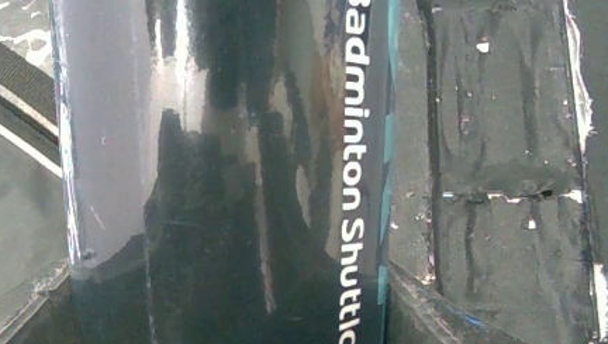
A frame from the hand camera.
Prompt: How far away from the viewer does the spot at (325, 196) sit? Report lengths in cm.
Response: 10.0

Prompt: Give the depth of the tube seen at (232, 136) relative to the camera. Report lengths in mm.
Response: 94

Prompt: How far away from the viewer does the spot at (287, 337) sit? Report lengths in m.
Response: 0.101

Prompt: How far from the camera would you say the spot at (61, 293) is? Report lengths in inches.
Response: 4.4

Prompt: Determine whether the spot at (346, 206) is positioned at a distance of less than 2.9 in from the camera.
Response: No.

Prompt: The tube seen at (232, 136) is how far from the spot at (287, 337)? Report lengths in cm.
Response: 3.5

